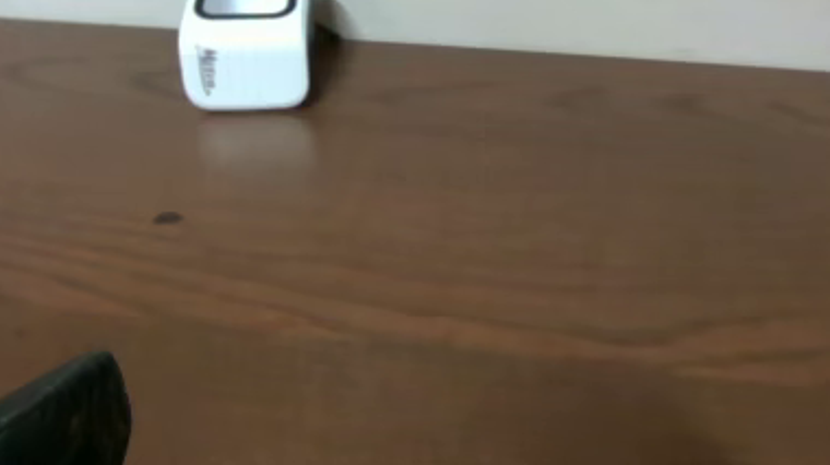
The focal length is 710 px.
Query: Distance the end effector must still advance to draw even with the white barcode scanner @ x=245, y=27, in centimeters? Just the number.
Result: 39.6
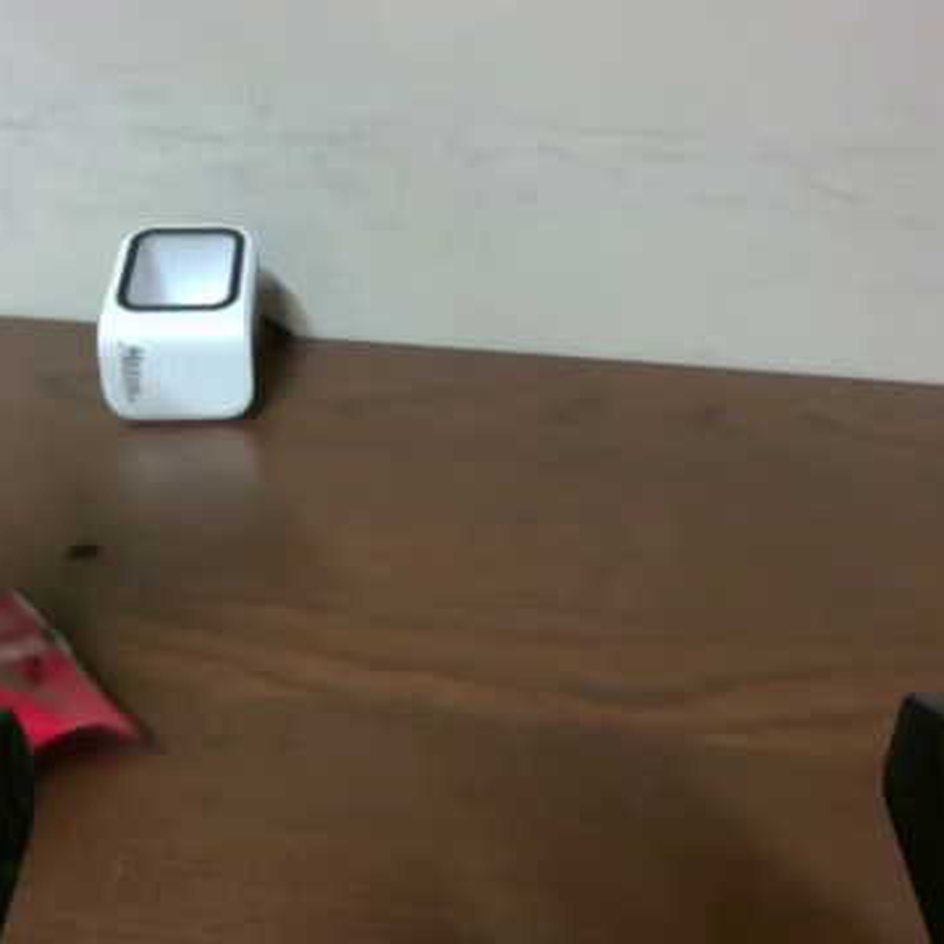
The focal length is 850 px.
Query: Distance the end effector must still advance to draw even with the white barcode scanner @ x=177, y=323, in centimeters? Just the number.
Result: 39.6
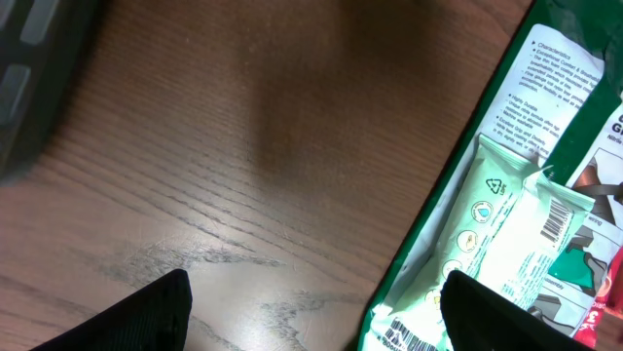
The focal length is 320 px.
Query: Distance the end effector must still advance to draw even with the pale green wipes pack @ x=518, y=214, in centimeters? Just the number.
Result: 8.4
